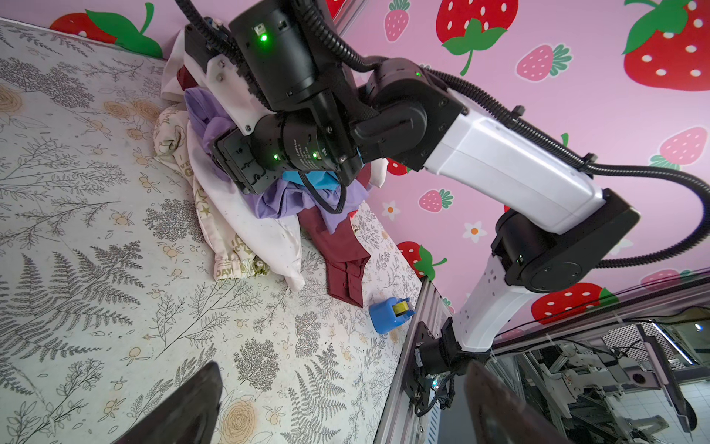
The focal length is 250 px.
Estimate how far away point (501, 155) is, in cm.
19.7
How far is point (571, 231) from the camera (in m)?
0.249
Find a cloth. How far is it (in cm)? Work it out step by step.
Position in the image: (237, 264)
Edge pixels: (159, 116), (244, 277)
Size in the image = sqrt((244 - 159)^2 + (277 - 116)^2) = 182 px
Real size ≈ 23.5 cm
Distance = focal length * real size / size in the image = 250 * 23.5 / 182 = 32.3 cm
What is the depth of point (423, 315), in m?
0.664
